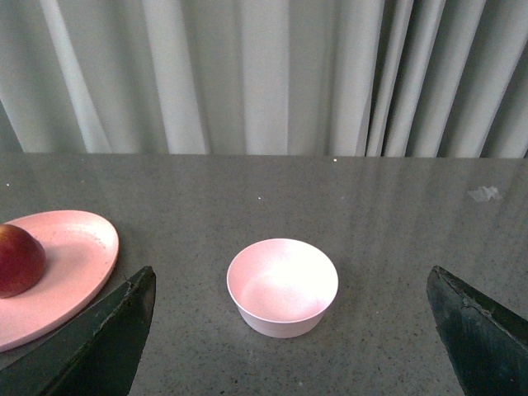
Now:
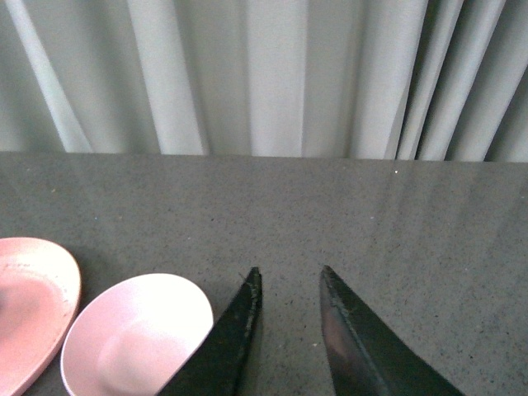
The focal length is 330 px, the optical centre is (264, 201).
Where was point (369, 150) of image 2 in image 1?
[343, 148]
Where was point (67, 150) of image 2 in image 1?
[89, 151]
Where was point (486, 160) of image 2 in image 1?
[438, 156]
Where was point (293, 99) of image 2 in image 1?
[279, 106]
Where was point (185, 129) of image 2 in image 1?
[190, 132]
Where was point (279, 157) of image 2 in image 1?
[269, 155]
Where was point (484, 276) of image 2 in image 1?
[425, 236]
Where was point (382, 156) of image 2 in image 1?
[353, 153]
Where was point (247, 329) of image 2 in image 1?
on the gripper
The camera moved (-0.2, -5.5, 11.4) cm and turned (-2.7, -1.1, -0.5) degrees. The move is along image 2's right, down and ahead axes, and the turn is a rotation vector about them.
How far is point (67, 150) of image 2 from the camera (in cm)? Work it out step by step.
In image 1: (89, 151)
Lens distortion: small
Without the rotation = (89, 151) rotated by (2.7, 1.1, 0.5) degrees = (96, 134)
Disparity in x = 96 − 67 = 29 px
Pixels from centre = 96 − 264 = -168 px
Depth = (focal length × move right − pixels from centre × move ahead) / disparity = (330 × (-0.2) − (-168) × 11.4) / 29 = (-66 − (-1915.2)) / 29 = 1849.2 / 29 = 63.8 cm
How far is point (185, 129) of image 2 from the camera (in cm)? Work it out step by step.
In image 1: (190, 132)
Lens distortion: small
Without the rotation = (190, 132) rotated by (2.7, 1.1, 0.5) degrees = (197, 115)
Disparity in y = 115 − 129 = -14 px
Pixels from centre = 115 − 201 = -86 px
Depth = (focal length × move down − pixels from centre × move ahead) / disparity = (330 × (-5.5) − (-86) × 11.4) / (-14) = (-1815 − (-980.4)) / (-14) = -834.6 / (-14) = 59.6 cm
